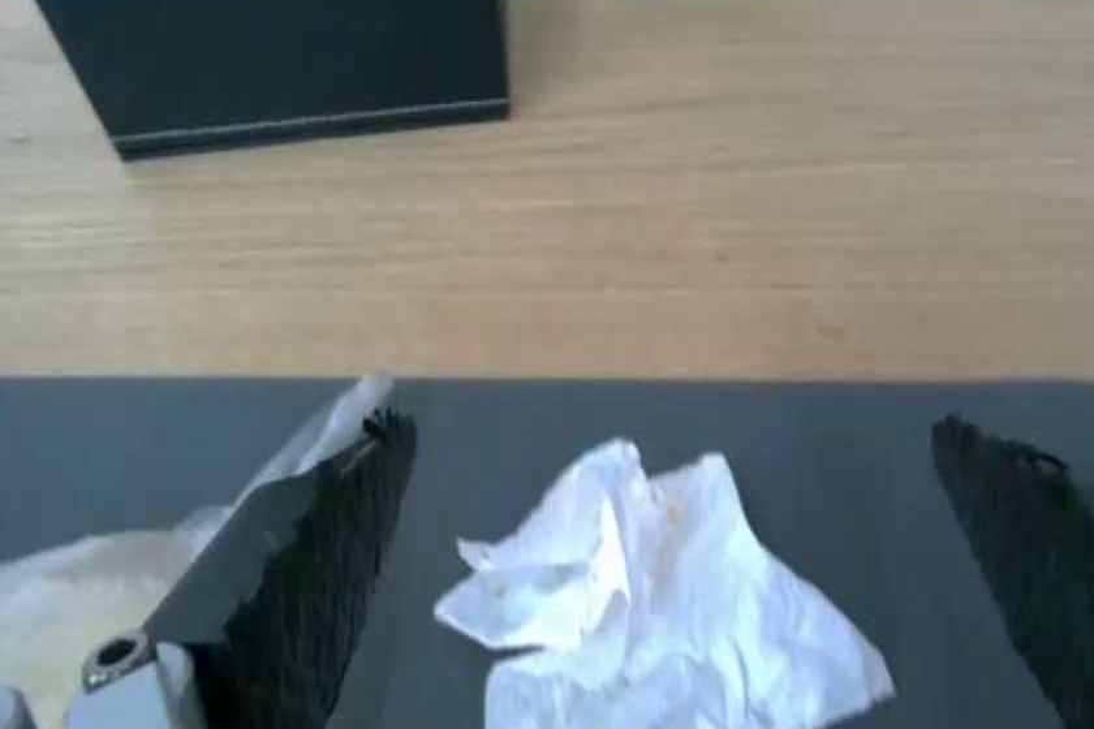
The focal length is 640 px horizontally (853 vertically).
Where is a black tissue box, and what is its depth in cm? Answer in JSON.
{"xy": [274, 47], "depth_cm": 29.9}
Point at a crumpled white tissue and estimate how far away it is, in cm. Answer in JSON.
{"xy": [650, 607], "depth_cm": 17.0}
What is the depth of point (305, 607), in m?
0.085
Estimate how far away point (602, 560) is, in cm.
15.8
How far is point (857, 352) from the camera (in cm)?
26.2
